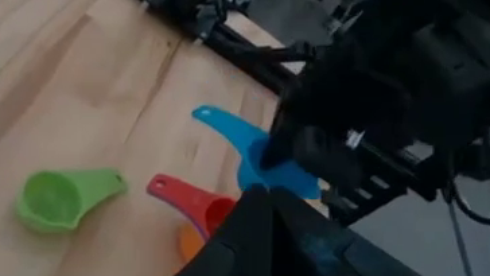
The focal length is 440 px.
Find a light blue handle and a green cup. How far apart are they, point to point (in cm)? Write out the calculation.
Light blue handle: at (247, 136), depth ≈ 41.1 cm
Green cup: at (63, 194), depth ≈ 42.8 cm
Gap across the image ≈ 18.9 cm
Depth gap = 42.8 - 41.1 = 1.7 cm
Straight-line distance = √(gap across the image² + depth gap²) = √(18.9² + 1.7²) = 19.0 cm
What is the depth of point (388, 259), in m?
0.069
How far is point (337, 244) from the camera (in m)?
0.074
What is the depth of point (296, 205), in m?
0.092
